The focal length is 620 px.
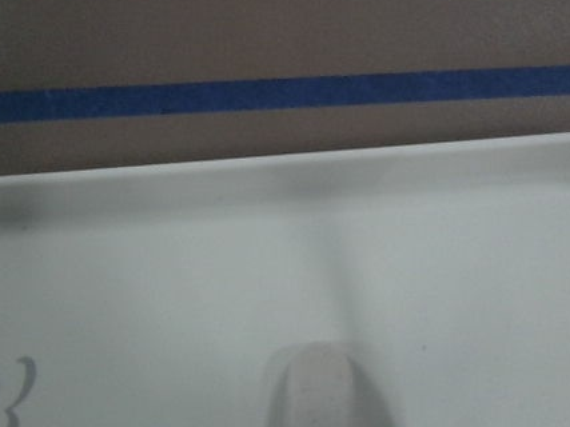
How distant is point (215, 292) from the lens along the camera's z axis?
0.177m

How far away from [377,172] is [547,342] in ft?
0.221

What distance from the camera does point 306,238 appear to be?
0.589 feet

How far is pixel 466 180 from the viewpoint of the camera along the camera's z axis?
0.592ft

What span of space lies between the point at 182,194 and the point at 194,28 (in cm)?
5.6

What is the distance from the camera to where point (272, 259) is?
0.178 meters

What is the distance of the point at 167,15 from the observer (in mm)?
196

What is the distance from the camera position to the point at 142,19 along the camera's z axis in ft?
0.642

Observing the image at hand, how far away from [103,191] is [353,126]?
0.247 feet

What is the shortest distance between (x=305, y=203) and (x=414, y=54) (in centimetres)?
6.0

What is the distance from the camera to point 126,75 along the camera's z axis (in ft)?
0.629

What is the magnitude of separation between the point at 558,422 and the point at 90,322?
132 millimetres

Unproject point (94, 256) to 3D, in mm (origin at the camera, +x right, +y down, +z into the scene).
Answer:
(-54, 12, 179)

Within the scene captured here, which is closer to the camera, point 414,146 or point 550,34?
point 414,146

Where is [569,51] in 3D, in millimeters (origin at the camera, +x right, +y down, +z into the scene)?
(89, -51, 192)

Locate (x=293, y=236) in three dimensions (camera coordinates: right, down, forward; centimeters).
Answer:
(0.2, 0.7, 18.0)

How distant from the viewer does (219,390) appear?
0.171 metres

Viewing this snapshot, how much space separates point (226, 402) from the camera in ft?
0.560

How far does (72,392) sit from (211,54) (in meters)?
0.107

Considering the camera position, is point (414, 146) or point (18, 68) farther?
point (18, 68)
